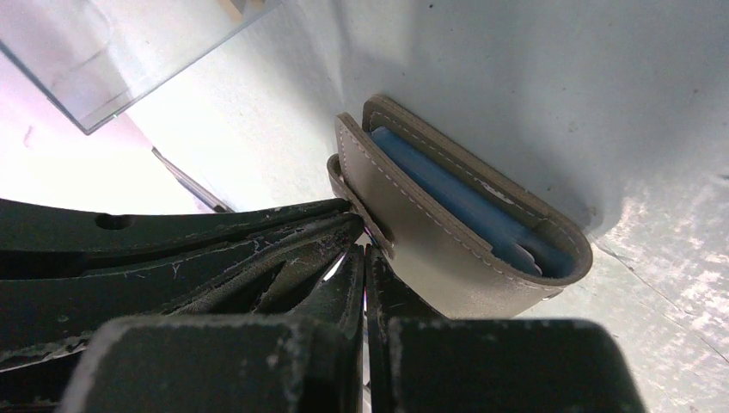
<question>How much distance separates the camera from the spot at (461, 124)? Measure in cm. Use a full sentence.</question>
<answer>From the lens, the spot at (461, 124) is about 9.2 centimetres away.</answer>
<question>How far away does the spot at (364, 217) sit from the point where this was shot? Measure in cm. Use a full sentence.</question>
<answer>Looking through the camera, the spot at (364, 217) is about 13.0 centimetres away.</answer>
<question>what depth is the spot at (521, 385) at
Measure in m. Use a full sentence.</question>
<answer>The spot at (521, 385) sits 0.031 metres from the camera.</answer>
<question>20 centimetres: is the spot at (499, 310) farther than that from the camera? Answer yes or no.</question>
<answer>no</answer>
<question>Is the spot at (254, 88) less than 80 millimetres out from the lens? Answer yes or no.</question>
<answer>no</answer>
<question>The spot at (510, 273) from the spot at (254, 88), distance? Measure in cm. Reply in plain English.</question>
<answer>Straight-line distance, the spot at (510, 273) to the spot at (254, 88): 13.3 centimetres.</answer>
